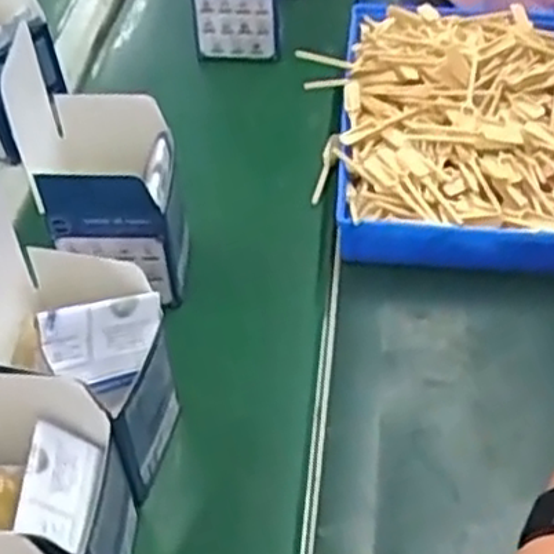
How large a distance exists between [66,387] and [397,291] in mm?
291

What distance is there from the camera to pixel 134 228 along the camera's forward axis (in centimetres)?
59.7

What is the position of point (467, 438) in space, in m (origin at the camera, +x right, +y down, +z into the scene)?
(0.126, 0.106, 0.567)

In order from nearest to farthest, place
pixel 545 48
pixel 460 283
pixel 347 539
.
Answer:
1. pixel 347 539
2. pixel 460 283
3. pixel 545 48

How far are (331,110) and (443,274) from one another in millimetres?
220

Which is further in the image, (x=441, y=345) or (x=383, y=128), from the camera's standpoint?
(x=383, y=128)

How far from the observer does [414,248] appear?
657 millimetres

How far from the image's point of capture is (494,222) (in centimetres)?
65.2

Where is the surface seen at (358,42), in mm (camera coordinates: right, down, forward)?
(74, -209, 808)

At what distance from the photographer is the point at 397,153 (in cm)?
70.2

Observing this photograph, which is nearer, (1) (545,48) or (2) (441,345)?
(2) (441,345)

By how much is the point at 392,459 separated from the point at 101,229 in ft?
0.800

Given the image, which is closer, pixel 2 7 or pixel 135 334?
pixel 135 334

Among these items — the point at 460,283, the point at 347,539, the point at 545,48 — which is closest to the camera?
the point at 347,539

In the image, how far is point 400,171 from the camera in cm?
68.8

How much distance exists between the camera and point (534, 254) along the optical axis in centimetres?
65.1

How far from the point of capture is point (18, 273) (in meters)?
0.525

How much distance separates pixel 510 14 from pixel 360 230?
31.6 cm

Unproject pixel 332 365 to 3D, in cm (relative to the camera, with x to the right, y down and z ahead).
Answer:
(3.8, 6.0, 59.5)

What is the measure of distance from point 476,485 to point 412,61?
1.257 feet

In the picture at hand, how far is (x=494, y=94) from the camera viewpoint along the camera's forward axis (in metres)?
0.730

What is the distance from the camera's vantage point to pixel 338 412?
0.567 metres
